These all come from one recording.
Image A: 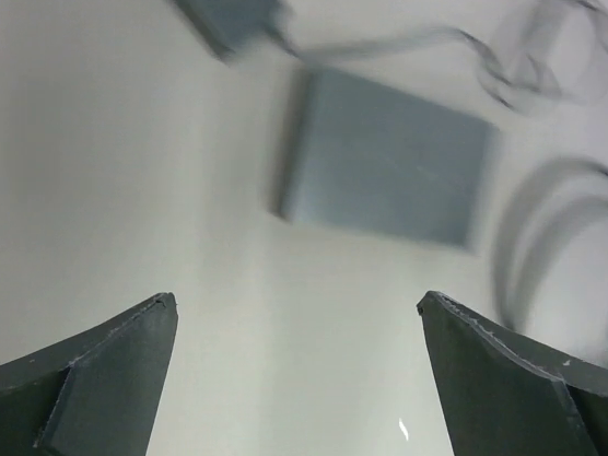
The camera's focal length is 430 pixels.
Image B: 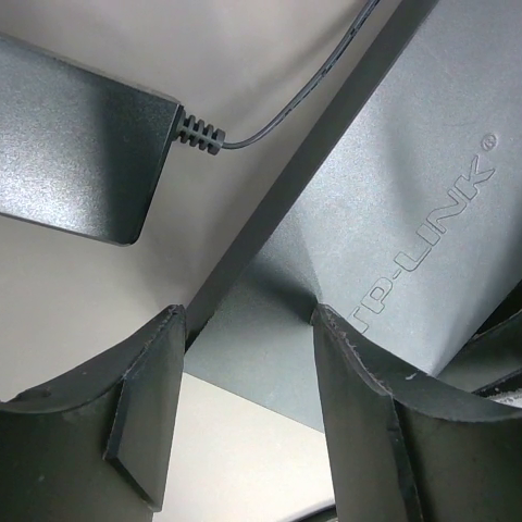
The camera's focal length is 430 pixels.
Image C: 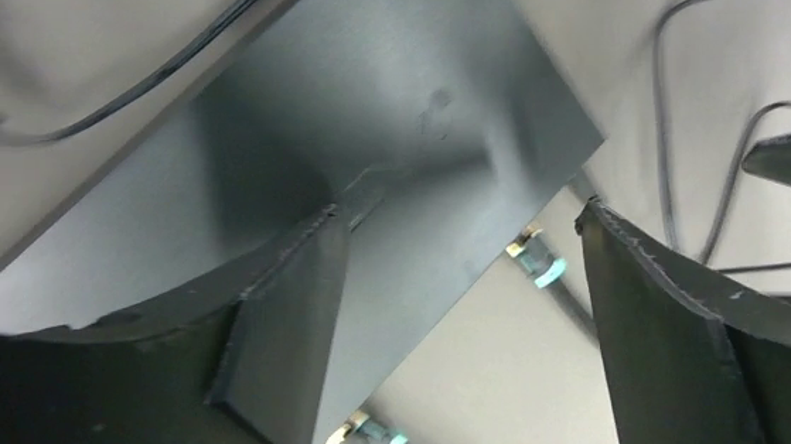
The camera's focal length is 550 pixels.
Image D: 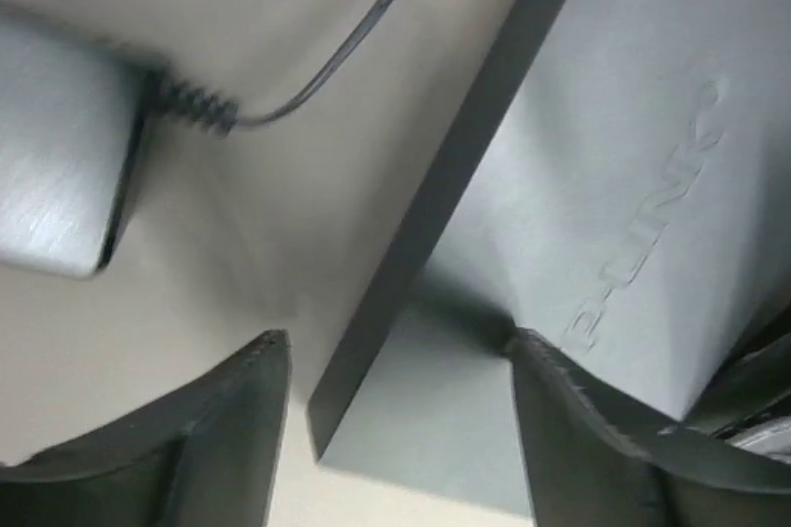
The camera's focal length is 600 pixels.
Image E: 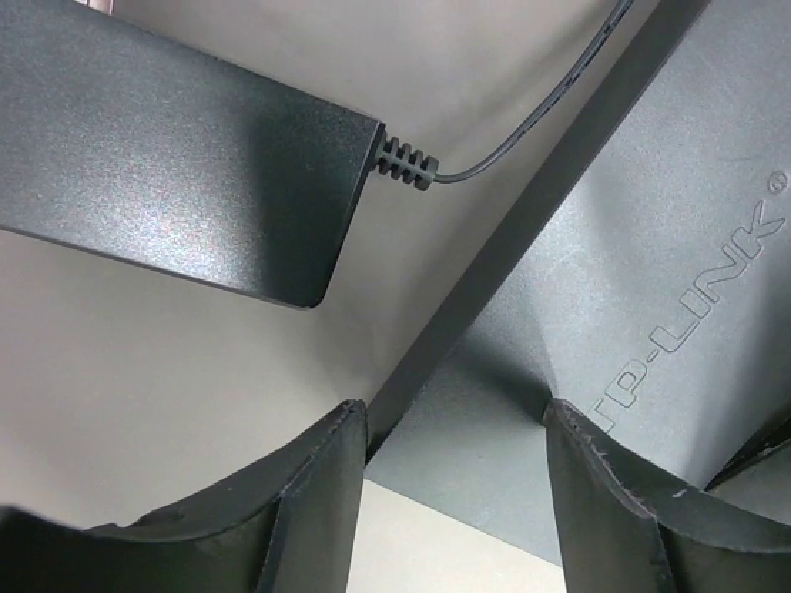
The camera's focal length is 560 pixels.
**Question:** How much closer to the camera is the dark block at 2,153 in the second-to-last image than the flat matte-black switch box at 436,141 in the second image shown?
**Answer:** 3.5 cm

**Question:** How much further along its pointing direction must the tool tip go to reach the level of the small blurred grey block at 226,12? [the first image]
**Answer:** 16.9 cm

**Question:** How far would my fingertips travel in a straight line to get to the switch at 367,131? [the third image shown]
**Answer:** 3.5 cm

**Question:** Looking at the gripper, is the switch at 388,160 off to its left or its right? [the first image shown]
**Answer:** right

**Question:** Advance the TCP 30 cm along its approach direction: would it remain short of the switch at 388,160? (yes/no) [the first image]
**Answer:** no

